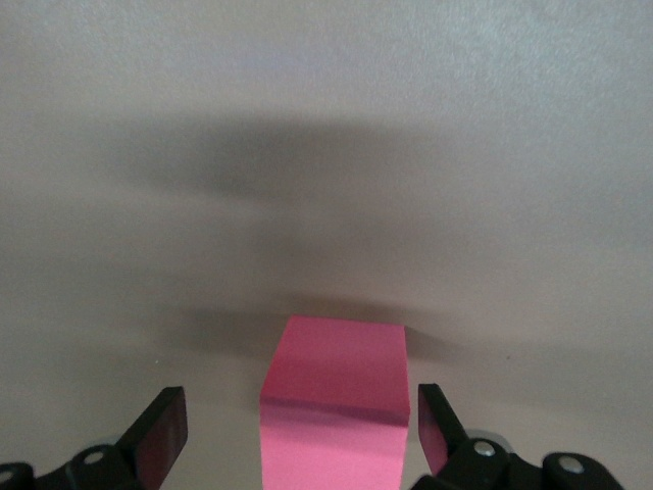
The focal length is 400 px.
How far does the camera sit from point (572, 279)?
176 mm

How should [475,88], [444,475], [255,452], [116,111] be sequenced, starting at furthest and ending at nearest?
1. [255,452]
2. [116,111]
3. [475,88]
4. [444,475]

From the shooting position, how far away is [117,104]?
181 mm

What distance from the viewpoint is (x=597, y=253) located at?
170mm

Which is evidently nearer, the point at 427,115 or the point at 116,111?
the point at 427,115

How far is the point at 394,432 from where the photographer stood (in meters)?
0.138

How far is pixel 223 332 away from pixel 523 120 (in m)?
0.177

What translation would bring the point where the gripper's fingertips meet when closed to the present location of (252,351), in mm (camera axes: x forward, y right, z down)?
(54, -31, -2)

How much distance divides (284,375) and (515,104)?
0.461 ft

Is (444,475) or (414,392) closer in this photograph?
(444,475)

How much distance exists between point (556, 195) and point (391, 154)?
0.234 feet

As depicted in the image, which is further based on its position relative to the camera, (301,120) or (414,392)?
(414,392)

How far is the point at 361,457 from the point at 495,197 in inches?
4.64

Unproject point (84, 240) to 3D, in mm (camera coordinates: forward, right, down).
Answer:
(209, -131, -3)

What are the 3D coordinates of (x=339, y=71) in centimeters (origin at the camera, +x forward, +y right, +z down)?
(16.1, 0.4, -7.1)

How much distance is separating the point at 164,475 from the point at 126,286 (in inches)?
4.58

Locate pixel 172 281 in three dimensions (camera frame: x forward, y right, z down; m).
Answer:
(0.210, -0.083, 0.018)

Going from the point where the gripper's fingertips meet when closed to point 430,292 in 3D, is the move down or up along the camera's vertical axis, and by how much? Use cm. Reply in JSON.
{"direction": "up", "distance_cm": 3.8}

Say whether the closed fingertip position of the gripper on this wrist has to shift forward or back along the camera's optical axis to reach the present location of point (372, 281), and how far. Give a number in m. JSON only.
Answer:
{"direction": "forward", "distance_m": 0.028}

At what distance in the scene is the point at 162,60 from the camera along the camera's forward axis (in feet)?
0.560

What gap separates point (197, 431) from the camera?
24.6 cm

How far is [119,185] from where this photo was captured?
0.638 feet

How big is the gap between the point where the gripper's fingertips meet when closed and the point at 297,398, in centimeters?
2.1

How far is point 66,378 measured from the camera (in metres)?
0.248

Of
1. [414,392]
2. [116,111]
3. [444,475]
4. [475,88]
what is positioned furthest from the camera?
[414,392]

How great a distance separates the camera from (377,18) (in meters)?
0.152

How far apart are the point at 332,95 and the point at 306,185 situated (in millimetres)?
40
